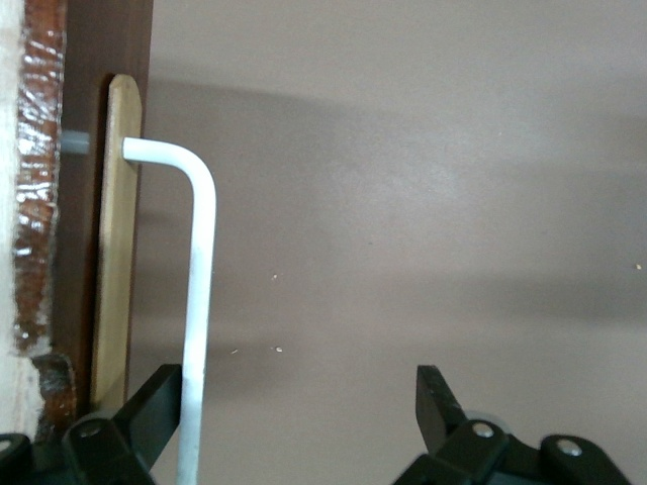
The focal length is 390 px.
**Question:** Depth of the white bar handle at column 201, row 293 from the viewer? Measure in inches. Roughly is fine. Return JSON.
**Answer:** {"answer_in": 5}

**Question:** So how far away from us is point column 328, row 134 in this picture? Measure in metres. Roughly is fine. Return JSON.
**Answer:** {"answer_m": 0.29}

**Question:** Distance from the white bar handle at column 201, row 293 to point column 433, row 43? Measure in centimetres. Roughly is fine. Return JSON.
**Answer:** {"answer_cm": 27}

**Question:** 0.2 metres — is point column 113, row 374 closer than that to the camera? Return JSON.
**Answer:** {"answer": true}

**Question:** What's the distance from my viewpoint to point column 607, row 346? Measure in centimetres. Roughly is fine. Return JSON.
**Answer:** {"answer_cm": 34}

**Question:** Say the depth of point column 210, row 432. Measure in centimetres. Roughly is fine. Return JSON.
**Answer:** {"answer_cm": 29}

